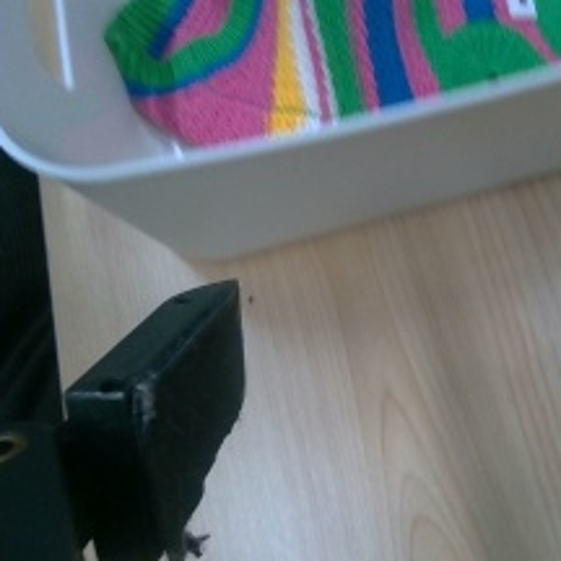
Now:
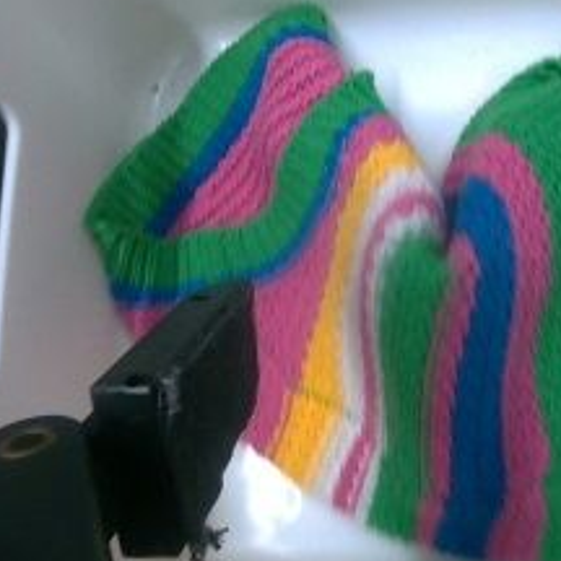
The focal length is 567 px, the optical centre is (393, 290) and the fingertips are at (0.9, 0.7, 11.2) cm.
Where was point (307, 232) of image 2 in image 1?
[257, 21]
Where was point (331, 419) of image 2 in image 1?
[299, 120]
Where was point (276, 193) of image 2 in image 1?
[231, 7]
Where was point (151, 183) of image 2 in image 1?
[144, 23]
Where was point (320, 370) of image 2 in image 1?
[287, 88]
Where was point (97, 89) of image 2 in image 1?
out of view
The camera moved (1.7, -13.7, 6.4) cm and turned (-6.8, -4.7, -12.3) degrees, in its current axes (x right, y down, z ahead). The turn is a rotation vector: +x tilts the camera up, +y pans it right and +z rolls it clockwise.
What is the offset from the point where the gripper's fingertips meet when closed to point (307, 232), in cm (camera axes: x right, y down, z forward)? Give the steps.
In image 1: (257, 21)
Lens distortion: small
Without the rotation = (257, 21) rotated by (6.8, 4.7, 12.3) degrees = (368, -82)
Shift in y = -82 - 232 = -314 px
Pixels from centre = -82 - 290 = -372 px
Depth = (focal length × move down - pixels from centre × move ahead) / shift = (567 × (-13.7) - (-372) × 6.4) / (-314) = (-7767.9 - (-2380.8)) / (-314) = -5387.1 / (-314) = 17.2 cm
Right of the camera = (x - centre x) × depth / focal length = (307 - 393) × 17.2 / 567 = -2.6 cm
Down from the camera = (y - centre y) × depth / focal length = (232 - 290) × 17.2 / 567 = -1.8 cm
Offset = (right, down, depth) - fingertips = (-2.6, -1.8, 17.2) - (0.9, 0.7, 11.2) = (-3.5, -2.5, 6.0) cm
Is that point where the fingertips would close? no
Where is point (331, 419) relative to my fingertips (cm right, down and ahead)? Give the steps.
In image 1: (299, 120)
Lens distortion: small
Without the rotation = (299, 120) rotated by (6.8, 4.7, 12.3) degrees = (390, 34)
Shift in y = 34 - 419 = -385 px
Pixels from centre = 34 - 290 = -256 px
Depth = (focal length × move down - pixels from centre × move ahead) / shift = (567 × (-13.7) - (-256) × 6.4) / (-385) = (-7767.9 - (-1638.4)) / (-385) = -6129.5 / (-385) = 15.9 cm
Right of the camera = (x - centre x) × depth / focal length = (331 - 393) × 15.9 / 567 = -1.7 cm
Down from the camera = (y - centre y) × depth / focal length = (419 - 290) × 15.9 / 567 = 3.6 cm
Offset = (right, down, depth) - fingertips = (-1.7, 3.6, 15.9) - (0.9, 0.7, 11.2) = (-2.6, 2.9, 4.7) cm
Is that point where the fingertips would close? no
